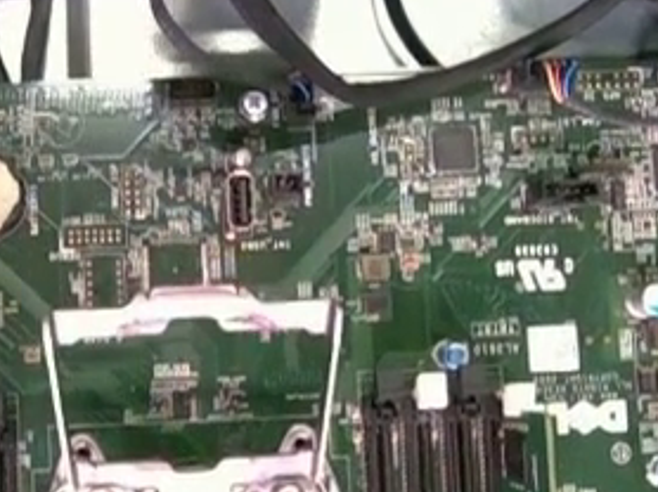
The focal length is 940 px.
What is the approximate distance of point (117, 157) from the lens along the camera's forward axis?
0.784 feet

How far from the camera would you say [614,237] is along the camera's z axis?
260 millimetres

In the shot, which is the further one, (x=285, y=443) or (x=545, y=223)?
(x=545, y=223)

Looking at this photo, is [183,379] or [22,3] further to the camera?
[22,3]

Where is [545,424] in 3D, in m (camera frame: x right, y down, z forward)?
(0.047, 0.040, 0.218)

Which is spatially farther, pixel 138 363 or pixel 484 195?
pixel 484 195

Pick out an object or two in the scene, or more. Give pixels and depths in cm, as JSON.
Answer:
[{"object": "cpu cover", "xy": [190, 306], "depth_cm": 23.5}]

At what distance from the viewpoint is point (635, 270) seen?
0.853 feet

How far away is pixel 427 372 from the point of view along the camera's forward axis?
228 millimetres

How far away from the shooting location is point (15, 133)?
0.772 ft

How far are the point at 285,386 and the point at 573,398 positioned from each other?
2.93 inches

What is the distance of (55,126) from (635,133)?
0.152 m

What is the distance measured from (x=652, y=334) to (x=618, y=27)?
8.7 centimetres

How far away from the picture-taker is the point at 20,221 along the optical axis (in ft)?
0.762

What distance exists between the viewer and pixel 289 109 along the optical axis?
0.816ft

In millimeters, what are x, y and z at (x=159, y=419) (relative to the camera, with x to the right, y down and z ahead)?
(-43, 44, 233)

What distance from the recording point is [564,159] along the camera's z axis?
260 mm

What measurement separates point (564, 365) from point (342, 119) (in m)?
0.085
